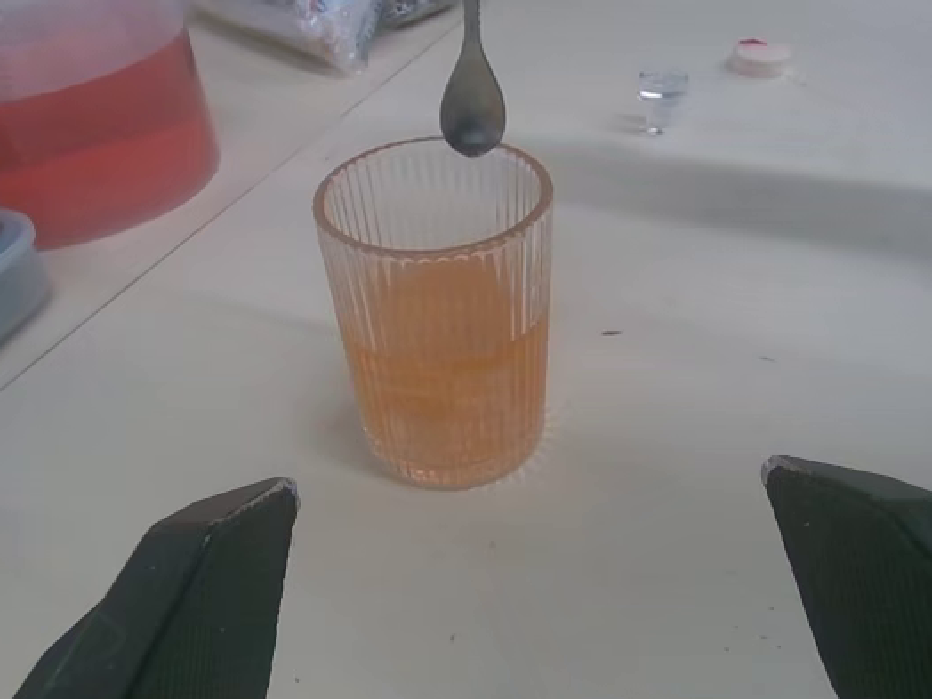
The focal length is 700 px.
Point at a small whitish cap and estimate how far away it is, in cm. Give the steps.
Position in the image: (755, 57)
Opposite edges: (732, 54), (790, 64)
Span in pixels = √((790 − 732)² + (64 − 54)²) = 59 px
Actual span ≈ 3.8 cm
Distance = focal length × actual span / span in pixels = 700 × 3.8 / 59 = 45.1 cm
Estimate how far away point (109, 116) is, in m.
0.334
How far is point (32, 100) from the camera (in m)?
0.311
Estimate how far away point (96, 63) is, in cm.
32.0
